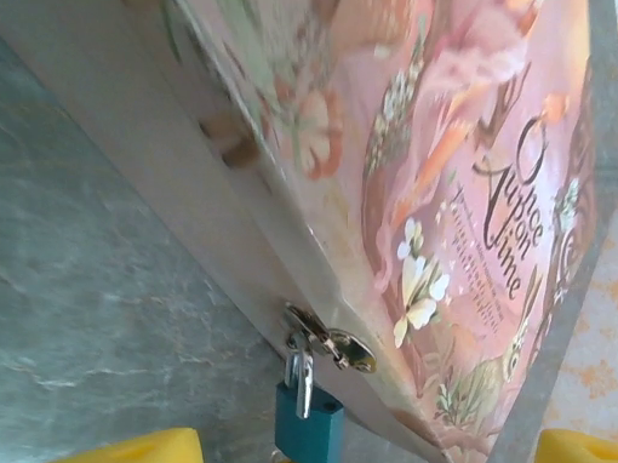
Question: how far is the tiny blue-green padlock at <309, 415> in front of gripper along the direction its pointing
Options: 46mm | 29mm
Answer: 46mm

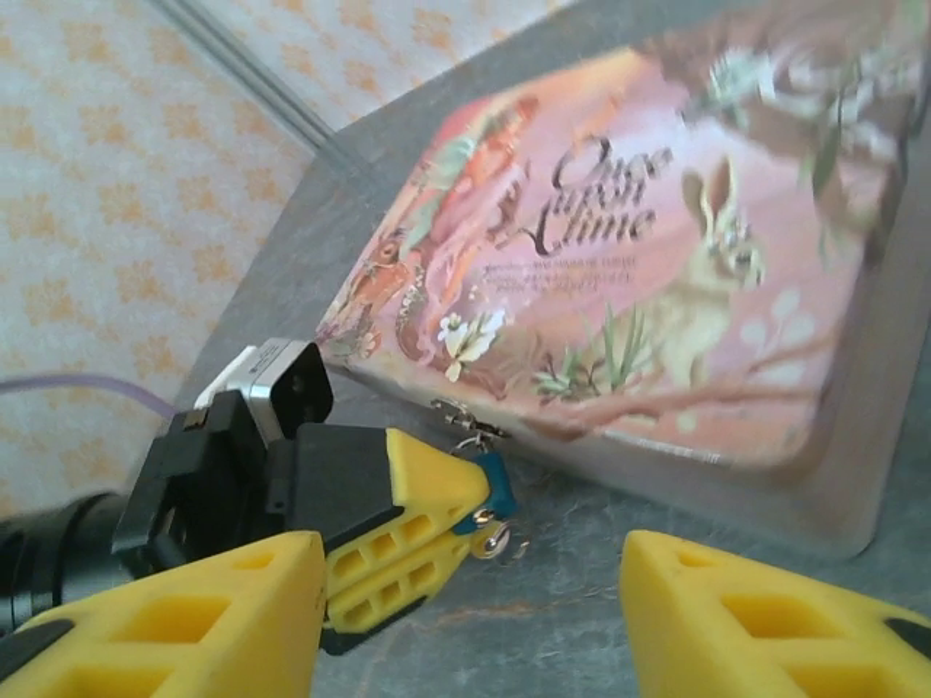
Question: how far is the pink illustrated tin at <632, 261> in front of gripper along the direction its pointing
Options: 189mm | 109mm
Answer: 109mm

